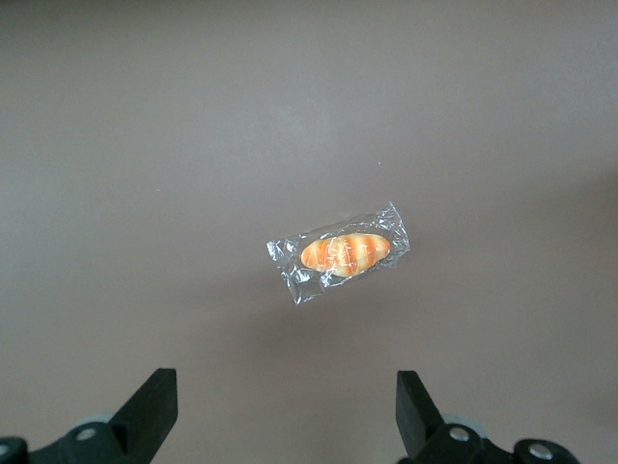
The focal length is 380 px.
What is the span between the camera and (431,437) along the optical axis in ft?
0.353

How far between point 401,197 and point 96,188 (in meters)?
0.460

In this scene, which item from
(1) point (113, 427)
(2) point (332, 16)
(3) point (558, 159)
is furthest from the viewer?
(3) point (558, 159)

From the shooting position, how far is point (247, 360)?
0.598 meters

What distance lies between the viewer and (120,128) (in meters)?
0.547

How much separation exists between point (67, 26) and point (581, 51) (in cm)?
74.1

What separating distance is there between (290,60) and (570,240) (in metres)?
0.512

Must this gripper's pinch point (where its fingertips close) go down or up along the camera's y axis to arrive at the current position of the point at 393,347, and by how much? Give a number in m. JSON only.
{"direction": "down", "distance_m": 0.124}

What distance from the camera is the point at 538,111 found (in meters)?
0.557

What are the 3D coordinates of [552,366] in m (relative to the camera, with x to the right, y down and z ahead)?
(0.396, 0.213, 0.611)

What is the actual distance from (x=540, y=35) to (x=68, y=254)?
2.548ft

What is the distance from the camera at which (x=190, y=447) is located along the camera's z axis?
2.020ft

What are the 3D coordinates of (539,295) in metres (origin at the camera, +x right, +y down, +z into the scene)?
(0.365, 0.093, 0.597)

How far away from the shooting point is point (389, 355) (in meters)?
0.601

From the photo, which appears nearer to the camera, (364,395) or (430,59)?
(430,59)

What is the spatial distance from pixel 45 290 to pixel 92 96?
1.000 feet

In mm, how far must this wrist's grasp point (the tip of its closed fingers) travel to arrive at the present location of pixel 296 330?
440

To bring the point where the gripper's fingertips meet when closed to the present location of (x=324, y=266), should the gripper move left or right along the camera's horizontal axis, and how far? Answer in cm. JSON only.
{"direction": "right", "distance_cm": 3.2}

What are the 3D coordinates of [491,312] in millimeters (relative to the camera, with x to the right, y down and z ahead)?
(289, 121, 598)

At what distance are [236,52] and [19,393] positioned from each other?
2.077ft

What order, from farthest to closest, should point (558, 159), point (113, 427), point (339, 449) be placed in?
point (339, 449) → point (558, 159) → point (113, 427)

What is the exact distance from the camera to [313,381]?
60.3 centimetres

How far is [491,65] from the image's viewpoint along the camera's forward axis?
21.53 inches

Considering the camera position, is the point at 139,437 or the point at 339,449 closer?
the point at 139,437

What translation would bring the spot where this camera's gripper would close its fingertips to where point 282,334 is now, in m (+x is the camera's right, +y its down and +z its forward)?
(-0.034, 0.102, 0.430)

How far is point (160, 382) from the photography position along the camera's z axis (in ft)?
0.444

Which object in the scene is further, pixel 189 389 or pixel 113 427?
pixel 189 389
